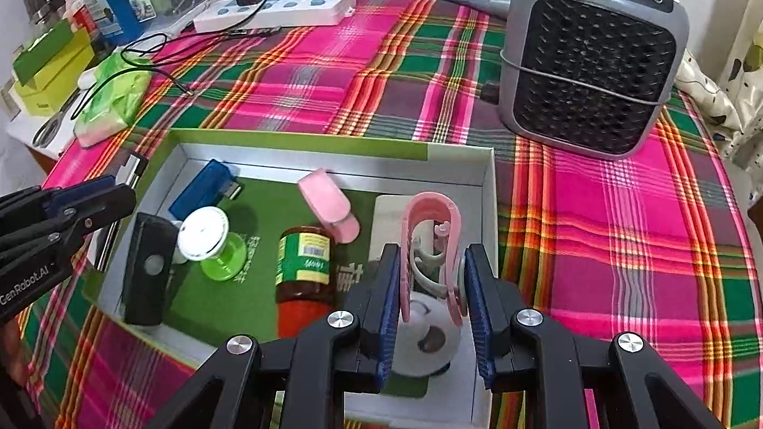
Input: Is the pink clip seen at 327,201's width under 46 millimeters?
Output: yes
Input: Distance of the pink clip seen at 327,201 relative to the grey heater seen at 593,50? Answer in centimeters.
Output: About 17.4 centimeters, straight-line.
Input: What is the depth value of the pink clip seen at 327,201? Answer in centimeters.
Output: 17.4 centimeters.
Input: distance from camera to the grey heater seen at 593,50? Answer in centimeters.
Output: About 16.9 centimeters from the camera.
